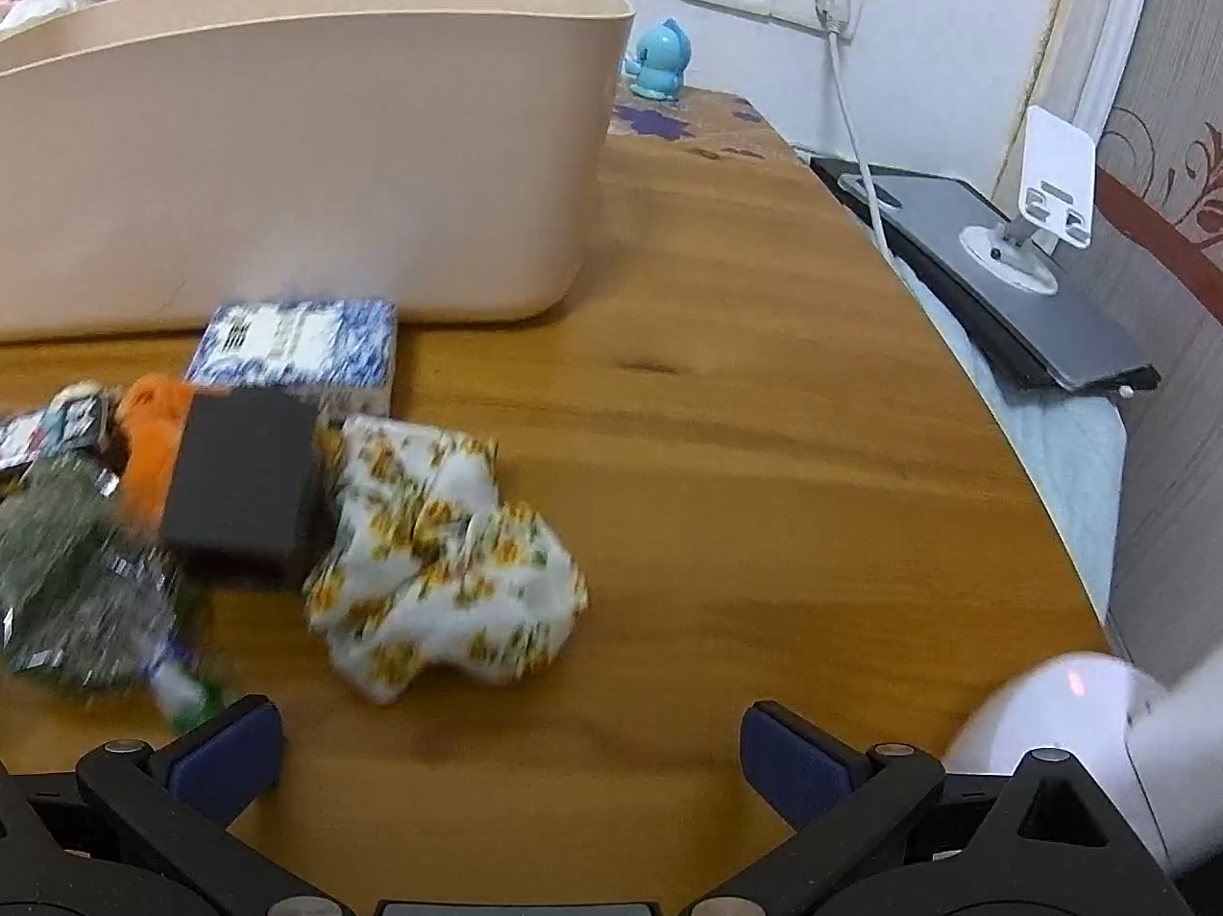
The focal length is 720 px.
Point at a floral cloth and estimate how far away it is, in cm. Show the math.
Location: (437, 570)
Edge pixels: (329, 554), (585, 587)
Size in pixels = sqrt((585 - 329)^2 + (587 - 554)^2) = 258 px
Physical size: about 5.9 cm
Distance from the camera = focal length * physical size / size in pixels = 720 * 5.9 / 258 = 16.5 cm
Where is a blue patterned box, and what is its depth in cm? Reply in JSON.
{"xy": [320, 349], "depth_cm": 20.8}
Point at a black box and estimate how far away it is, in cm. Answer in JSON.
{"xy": [245, 496], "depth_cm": 15.3}
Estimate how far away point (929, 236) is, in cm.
48.2
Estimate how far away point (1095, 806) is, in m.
0.065
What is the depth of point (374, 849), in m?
0.140
